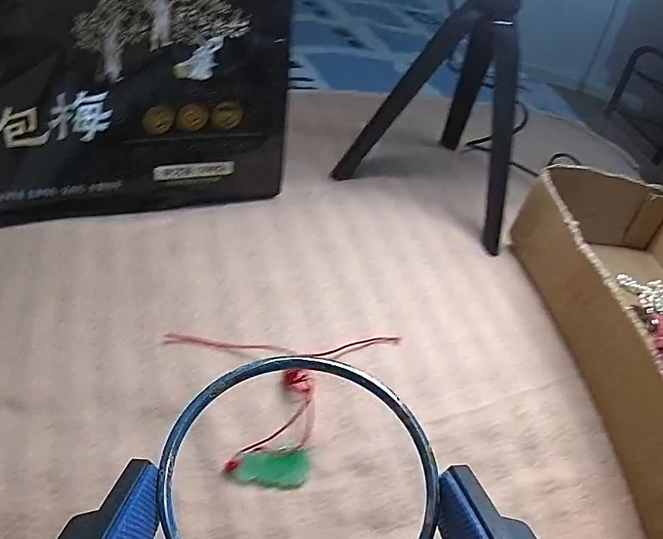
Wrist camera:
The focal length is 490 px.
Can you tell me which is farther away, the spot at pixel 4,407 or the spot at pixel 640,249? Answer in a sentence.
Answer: Of the pair the spot at pixel 4,407 and the spot at pixel 640,249, the one farther out is the spot at pixel 640,249.
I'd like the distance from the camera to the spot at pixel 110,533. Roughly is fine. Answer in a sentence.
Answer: From the viewpoint of this photo, the spot at pixel 110,533 is 8 centimeters away.
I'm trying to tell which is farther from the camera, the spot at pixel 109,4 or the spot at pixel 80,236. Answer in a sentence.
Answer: Looking at the spot at pixel 109,4 and the spot at pixel 80,236, the one further back is the spot at pixel 80,236.
